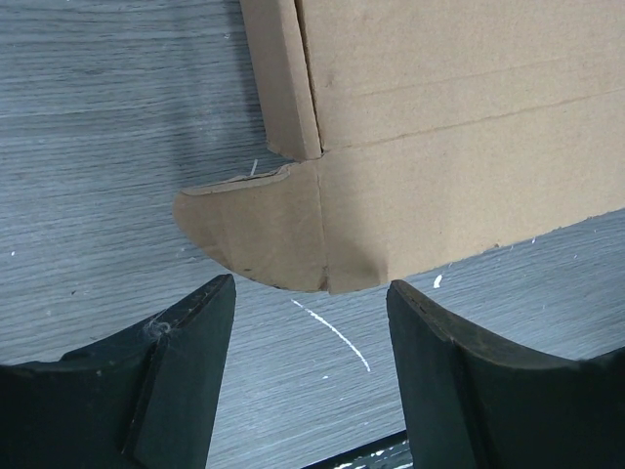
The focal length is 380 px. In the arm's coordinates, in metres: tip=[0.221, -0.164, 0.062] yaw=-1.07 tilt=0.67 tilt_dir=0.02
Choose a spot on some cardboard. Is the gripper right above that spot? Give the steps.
Cardboard: pixel (465, 119)
Spot straight below the gripper: (307, 280)
Error right in the picture: about 0.057 m
Error up in the picture: about 0.061 m
Picture right, in the arm's axes = (cos(yaw), sin(yaw)) = (cos(-1.07), sin(-1.07)) = (0.480, -0.877)
Picture up, in the arm's axes = (-sin(yaw), cos(yaw)) = (0.877, 0.480)
Move = error right * picture right + error up * picture up = 0.057 * (0.480, -0.877) + 0.061 * (0.877, 0.480) = (0.081, -0.021) m
Target = tip + move = (0.221, -0.164) + (0.081, -0.021) = (0.302, -0.185) m
Distance to move = sqrt(0.081^2 + (-0.021)^2) = 0.084 m
Lined up (within 0.02 m)? 0.084 >= 0.02, so no
